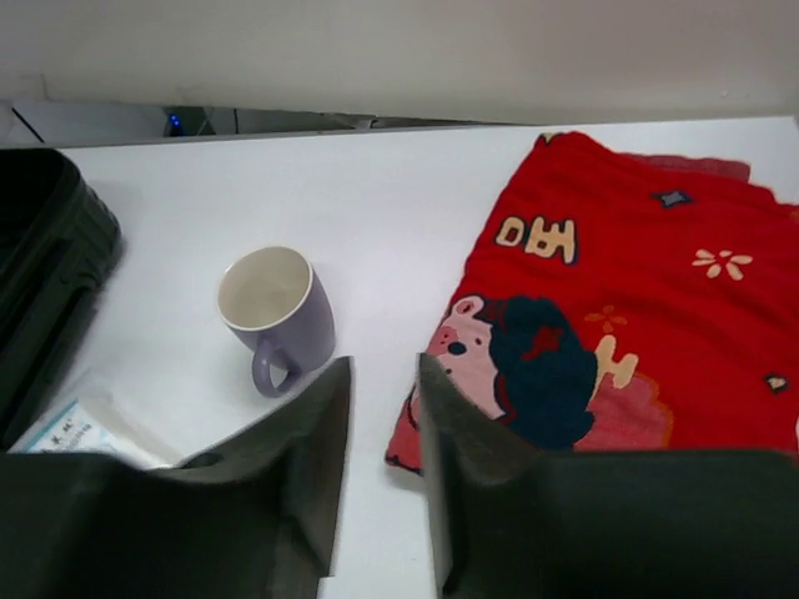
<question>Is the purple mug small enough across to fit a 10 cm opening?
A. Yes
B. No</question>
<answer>A</answer>
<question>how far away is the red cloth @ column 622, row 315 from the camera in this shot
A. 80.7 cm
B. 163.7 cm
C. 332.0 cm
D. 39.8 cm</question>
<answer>D</answer>
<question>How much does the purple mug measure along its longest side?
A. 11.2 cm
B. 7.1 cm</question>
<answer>A</answer>
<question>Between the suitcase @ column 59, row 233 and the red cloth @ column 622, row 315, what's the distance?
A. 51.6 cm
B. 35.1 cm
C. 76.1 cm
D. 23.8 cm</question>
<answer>A</answer>
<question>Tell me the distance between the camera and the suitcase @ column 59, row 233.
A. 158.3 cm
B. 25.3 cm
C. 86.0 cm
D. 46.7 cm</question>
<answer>D</answer>
